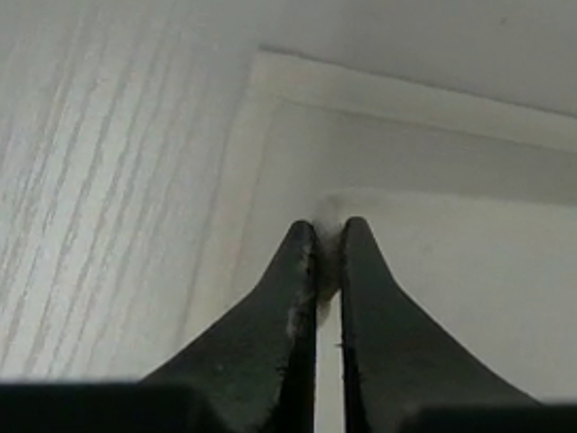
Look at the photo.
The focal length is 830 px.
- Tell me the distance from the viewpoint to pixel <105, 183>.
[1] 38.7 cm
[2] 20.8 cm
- [2]
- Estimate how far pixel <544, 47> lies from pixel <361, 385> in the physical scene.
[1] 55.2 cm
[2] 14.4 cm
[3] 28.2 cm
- [2]
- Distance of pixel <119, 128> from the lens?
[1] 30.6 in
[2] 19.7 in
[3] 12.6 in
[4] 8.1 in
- [4]
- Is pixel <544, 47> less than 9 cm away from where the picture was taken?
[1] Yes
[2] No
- [2]
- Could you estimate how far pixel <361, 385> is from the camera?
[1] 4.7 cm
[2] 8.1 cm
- [2]
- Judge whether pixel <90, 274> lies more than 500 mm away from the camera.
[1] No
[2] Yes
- [1]
